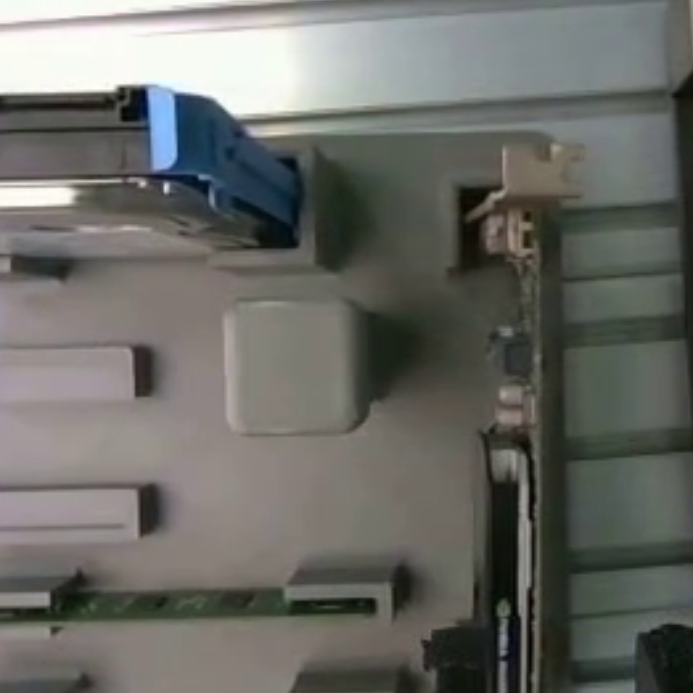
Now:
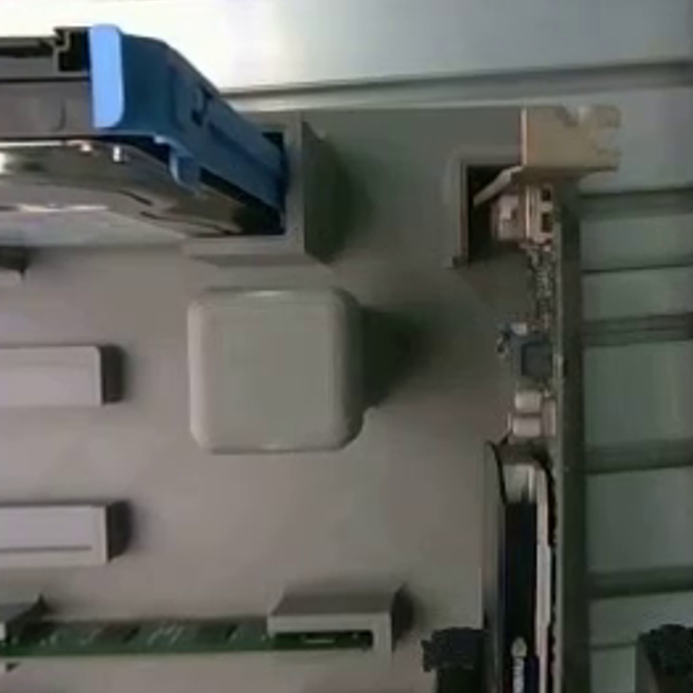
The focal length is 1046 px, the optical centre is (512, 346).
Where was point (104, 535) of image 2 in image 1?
[137, 515]
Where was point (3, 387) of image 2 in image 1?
[47, 382]
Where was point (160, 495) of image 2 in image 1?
[186, 480]
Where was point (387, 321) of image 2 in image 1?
[389, 323]
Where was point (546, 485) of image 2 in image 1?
[526, 467]
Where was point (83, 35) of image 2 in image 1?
[142, 93]
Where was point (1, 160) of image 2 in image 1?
[72, 193]
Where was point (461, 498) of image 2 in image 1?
[455, 482]
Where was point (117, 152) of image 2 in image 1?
[167, 186]
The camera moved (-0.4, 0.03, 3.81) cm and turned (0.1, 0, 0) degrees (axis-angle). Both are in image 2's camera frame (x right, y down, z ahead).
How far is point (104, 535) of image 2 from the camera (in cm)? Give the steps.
Same point in image 1: (137, 515)
Lens distortion: small
Without the rotation = (137, 515) rotated by (-0.1, 0, 0) degrees = (137, 517)
Disparity in x = 137 - 104 = 33 px
Pixels from centre = 137 - 512 = -375 px
Depth = (focal length * move right - pixels from centre * move ahead) / disparity = (1046 * (-0.4) - (-375) * 3.81) / 33 = (-418.4 - (-1428.75)) / 33 = 1010.35 / 33 = 30.6 cm
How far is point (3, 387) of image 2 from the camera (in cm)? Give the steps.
Same point in image 1: (47, 382)
Lens distortion: small
Without the rotation = (47, 382) rotated by (-0.1, 0, 0) degrees = (47, 384)
Disparity in x = 47 - 3 = 44 px
Pixels from centre = 47 - 512 = -465 px
Depth = (focal length * move right - pixels from centre * move ahead) / disparity = (1046 * (-0.4) - (-465) * 3.81) / 44 = (-418.4 - (-1771.65)) / 44 = 1353.25 / 44 = 30.8 cm
